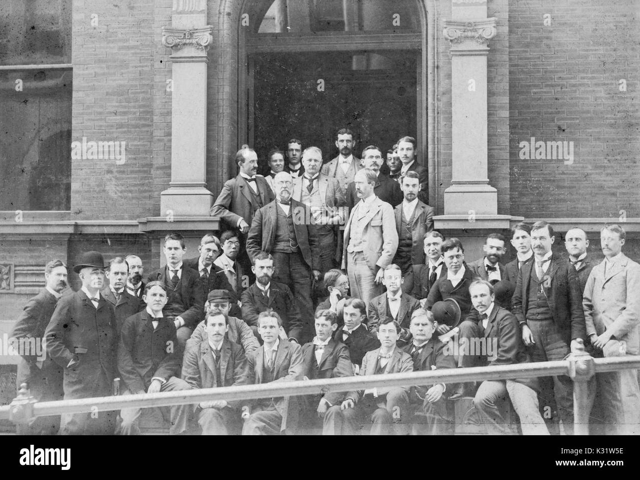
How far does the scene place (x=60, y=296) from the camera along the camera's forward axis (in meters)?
8.83

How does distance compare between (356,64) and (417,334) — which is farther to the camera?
(356,64)

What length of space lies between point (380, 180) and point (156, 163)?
258 centimetres

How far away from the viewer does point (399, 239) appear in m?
8.78

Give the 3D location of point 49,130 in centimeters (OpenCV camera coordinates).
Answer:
(-325, -131, 978)

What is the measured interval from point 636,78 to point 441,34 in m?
2.32

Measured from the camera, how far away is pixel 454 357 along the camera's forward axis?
8240 mm

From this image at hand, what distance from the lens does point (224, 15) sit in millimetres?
9291

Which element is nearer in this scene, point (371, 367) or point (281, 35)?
point (371, 367)

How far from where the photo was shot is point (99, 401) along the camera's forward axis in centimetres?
816

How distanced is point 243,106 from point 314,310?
2.64m

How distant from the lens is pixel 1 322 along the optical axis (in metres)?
9.19

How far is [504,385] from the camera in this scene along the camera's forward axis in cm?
817

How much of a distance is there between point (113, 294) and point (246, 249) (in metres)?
1.51

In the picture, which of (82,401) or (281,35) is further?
(281,35)

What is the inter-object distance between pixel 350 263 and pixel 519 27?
11.3ft

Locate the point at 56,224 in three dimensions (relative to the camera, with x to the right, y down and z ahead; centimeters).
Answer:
(-300, -18, 931)

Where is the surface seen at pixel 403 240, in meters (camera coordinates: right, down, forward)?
(0.90, 0.00, 8.78)

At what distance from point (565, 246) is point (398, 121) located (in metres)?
2.50

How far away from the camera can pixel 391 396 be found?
320 inches

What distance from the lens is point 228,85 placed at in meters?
9.31
